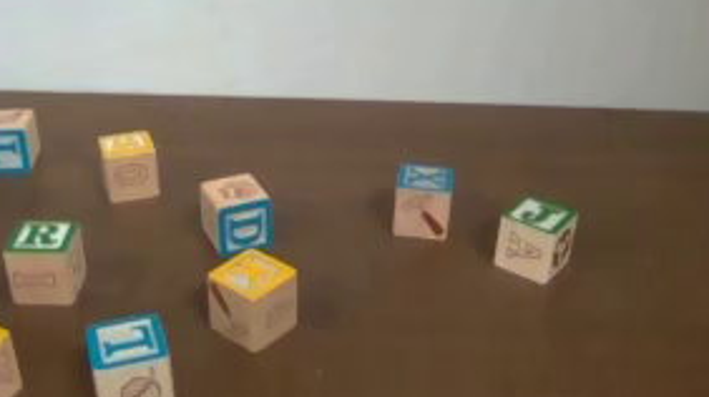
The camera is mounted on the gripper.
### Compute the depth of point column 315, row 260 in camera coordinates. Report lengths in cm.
43.7

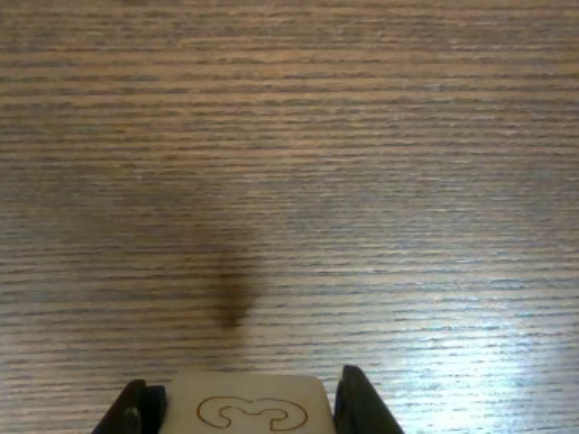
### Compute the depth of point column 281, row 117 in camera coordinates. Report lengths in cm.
11.2

